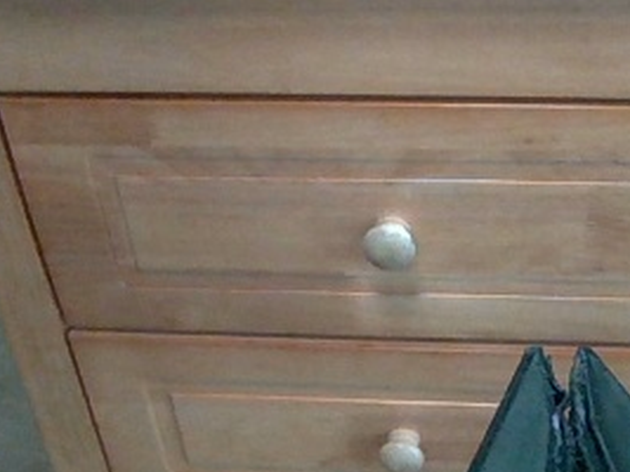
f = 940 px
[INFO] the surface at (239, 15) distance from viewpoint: 0.414 metres
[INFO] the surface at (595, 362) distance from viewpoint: 0.092 metres
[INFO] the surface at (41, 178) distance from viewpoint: 0.489 metres
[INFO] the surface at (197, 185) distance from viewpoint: 0.474 metres
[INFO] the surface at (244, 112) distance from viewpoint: 0.444 metres
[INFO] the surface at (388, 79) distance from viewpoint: 0.419 metres
